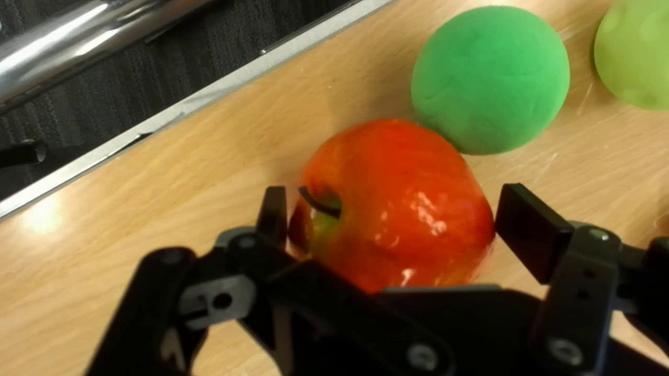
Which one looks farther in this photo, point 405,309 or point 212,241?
point 212,241

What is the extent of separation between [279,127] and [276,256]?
0.291 feet

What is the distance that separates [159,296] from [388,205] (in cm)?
7.0

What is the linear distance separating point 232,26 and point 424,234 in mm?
965

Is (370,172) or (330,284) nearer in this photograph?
(330,284)

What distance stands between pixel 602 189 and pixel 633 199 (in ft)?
0.083

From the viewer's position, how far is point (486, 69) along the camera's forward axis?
136mm

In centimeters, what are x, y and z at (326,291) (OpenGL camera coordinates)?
(-0.2, -2.2, -8.3)

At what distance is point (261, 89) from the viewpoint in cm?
17.3

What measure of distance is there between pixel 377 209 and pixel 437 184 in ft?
0.072

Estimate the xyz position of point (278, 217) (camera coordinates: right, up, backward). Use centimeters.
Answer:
(-2.0, -0.9, -13.0)

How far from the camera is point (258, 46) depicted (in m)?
0.968

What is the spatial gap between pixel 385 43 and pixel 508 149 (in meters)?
0.075

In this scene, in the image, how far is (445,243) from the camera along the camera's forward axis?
0.123 m

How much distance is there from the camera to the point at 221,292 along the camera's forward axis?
0.339ft

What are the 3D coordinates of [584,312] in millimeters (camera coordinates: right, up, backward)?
(49, -24, -77)

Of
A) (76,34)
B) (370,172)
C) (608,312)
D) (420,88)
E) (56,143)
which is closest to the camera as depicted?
(608,312)

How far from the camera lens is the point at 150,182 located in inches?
6.69

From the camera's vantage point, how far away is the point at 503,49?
135 mm

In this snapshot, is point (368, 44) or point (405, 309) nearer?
point (405, 309)

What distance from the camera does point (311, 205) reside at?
0.141 m

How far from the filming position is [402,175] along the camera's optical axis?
0.414 feet

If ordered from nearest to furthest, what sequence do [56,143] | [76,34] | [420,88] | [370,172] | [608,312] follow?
[608,312] < [370,172] < [420,88] < [76,34] < [56,143]
